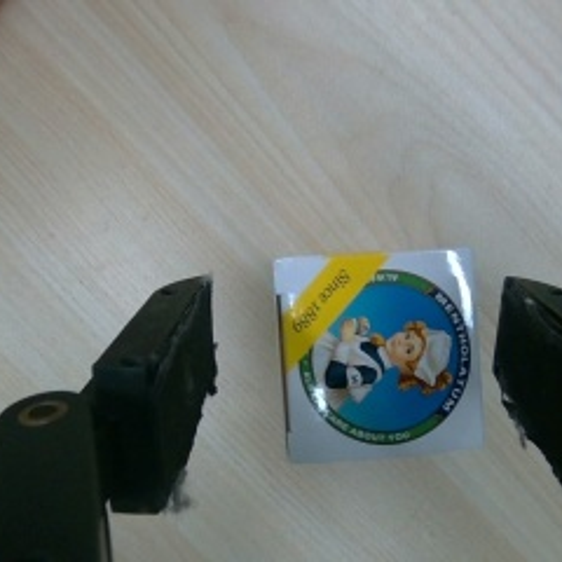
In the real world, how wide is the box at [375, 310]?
6.4 centimeters
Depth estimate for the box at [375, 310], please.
16.7 centimeters
